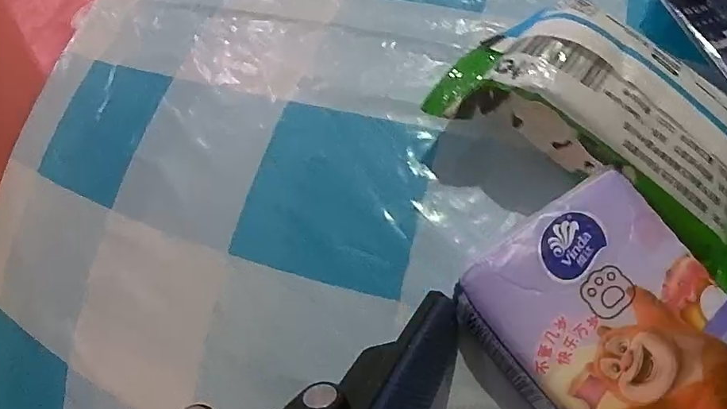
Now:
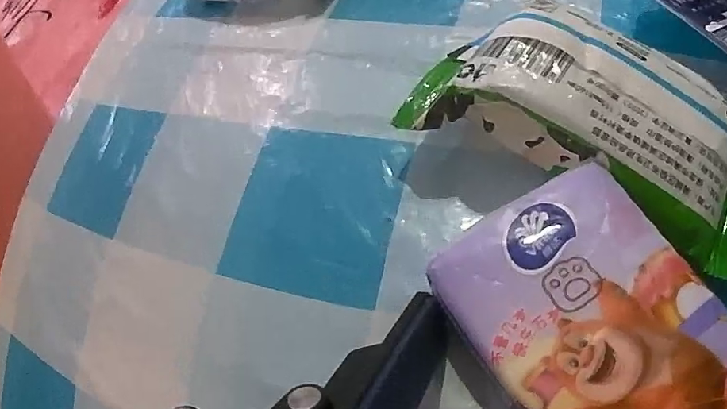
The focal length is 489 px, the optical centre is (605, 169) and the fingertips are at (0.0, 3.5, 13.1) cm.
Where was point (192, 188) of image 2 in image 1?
[201, 161]
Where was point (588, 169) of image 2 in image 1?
[611, 178]
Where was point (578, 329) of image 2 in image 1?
[617, 335]
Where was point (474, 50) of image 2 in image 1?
[509, 43]
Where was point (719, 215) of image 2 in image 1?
out of view
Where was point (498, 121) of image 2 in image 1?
[528, 118]
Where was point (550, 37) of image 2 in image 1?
[590, 42]
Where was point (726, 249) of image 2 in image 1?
out of view
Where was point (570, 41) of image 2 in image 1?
[608, 49]
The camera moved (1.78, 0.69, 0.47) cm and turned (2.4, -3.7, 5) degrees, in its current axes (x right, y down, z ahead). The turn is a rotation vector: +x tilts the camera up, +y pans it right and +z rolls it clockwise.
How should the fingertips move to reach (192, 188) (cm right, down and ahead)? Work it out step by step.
In image 1: (201, 161)
Lens distortion: too large to triangulate
Estimated depth ~ 12.2 cm
Right of the camera ~ -14.1 cm
Down from the camera ~ 0.7 cm
Offset = (right, down, depth) - fingertips = (-14.1, 0.7, 12.2) - (0.0, 3.5, 13.1) = (-14.1, -2.8, -0.9) cm
Between the fingers? no
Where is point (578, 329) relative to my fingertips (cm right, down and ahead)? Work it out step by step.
In image 1: (617, 335)
Lens distortion: small
With the camera's turn undone = (617, 335) rotated by (-2.4, 3.7, -5) degrees = (665, 356)
Disparity in x = 665 - 578 = 87 px
Pixels from centre = 665 - 605 = 60 px
Depth = (focal length * move right - pixels from centre * move ahead) / disparity = (489 * 1.78 - 60 * 0.47) / 87 = (870.42 - 28.2) / 87 = 842.22 / 87 = 9.7 cm
Right of the camera = (x - centre x) * depth / focal length = (578 - 605) * 9.7 / 489 = -0.5 cm
Down from the camera = (y - centre y) * depth / focal length = (329 - 169) * 9.7 / 489 = 3.2 cm
Offset = (right, down, depth) - fingertips = (-0.5, 3.2, 9.7) - (0.0, 3.5, 13.1) = (-0.5, -0.3, -3.4) cm
Between the fingers? maybe
